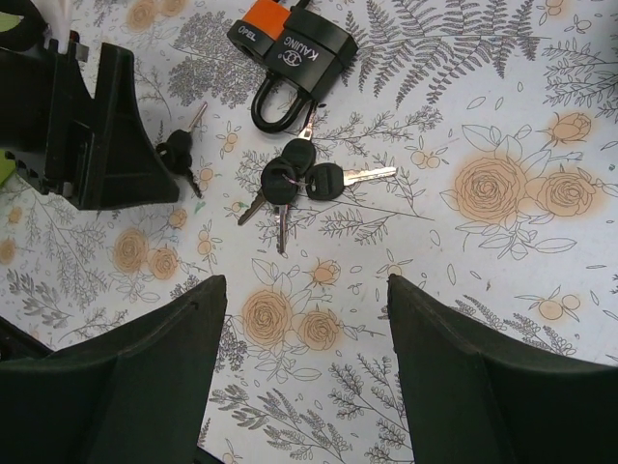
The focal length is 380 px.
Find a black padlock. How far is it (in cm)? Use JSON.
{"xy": [312, 50], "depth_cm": 26.5}
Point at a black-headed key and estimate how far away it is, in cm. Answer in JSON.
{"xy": [280, 188], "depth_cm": 26.7}
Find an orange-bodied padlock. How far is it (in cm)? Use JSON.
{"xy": [254, 33], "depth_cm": 28.7}
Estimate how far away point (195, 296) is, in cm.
11.8
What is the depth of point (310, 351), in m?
0.258
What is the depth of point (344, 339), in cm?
25.1
